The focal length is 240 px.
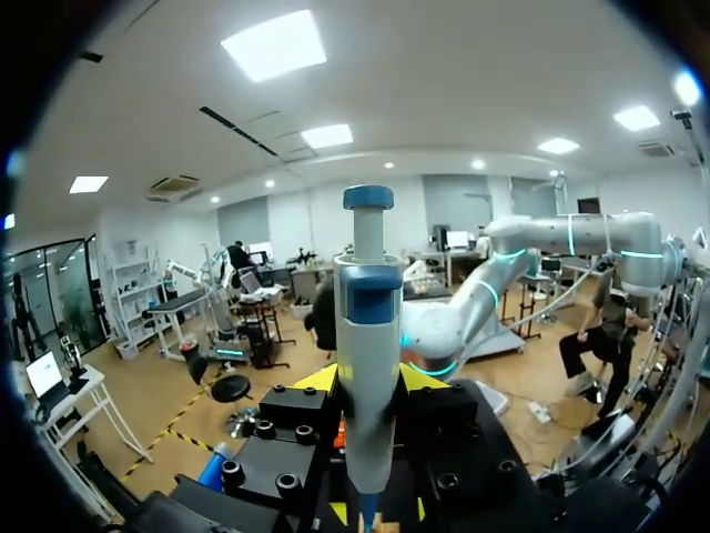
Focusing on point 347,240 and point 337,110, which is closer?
point 337,110

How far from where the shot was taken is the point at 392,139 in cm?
301.1

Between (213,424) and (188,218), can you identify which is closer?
(213,424)

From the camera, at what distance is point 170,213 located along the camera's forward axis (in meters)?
3.682

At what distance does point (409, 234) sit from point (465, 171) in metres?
2.019

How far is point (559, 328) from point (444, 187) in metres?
3.989

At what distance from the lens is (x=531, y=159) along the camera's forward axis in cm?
327.2

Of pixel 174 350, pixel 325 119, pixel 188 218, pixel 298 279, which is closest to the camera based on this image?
pixel 325 119

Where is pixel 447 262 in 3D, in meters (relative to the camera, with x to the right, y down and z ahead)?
(1.718, -0.328, 4.793)

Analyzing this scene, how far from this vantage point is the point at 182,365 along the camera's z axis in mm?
2175

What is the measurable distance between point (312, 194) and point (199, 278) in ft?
11.502

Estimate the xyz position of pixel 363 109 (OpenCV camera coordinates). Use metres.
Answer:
(-0.034, -1.807, 2.057)

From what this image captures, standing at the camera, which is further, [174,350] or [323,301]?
[174,350]

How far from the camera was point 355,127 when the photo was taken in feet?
8.220

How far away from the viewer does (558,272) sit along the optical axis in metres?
2.531

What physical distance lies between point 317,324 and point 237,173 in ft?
10.286

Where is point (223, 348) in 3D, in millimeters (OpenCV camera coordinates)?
(-1655, 810, 2285)

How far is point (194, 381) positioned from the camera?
1151 mm

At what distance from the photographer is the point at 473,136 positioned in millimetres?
2763

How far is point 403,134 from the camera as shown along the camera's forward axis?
9.402 feet

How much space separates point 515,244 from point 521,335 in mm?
2367

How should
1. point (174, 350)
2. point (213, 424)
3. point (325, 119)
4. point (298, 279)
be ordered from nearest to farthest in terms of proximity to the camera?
point (213, 424)
point (325, 119)
point (174, 350)
point (298, 279)

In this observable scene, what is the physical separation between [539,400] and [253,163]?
4.527 metres
